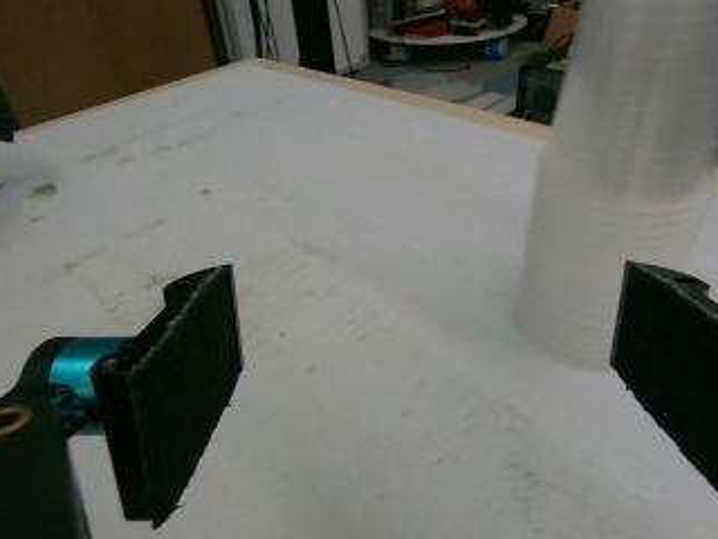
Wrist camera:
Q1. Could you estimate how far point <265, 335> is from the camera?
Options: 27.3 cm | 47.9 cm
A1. 27.3 cm

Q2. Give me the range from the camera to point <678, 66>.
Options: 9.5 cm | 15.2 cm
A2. 15.2 cm

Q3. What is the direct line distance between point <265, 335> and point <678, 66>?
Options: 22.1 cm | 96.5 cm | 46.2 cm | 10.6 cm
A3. 22.1 cm

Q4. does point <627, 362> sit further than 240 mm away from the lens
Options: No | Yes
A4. No

